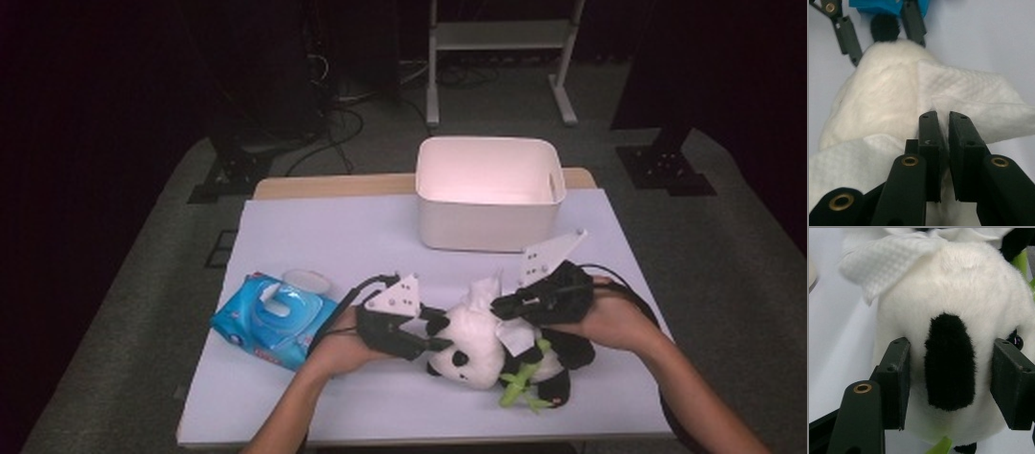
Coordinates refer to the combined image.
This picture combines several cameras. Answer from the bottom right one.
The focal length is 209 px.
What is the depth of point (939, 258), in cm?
9.3
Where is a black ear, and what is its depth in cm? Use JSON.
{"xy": [950, 361], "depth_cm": 9.1}
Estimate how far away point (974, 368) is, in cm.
9.3
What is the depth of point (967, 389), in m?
0.09
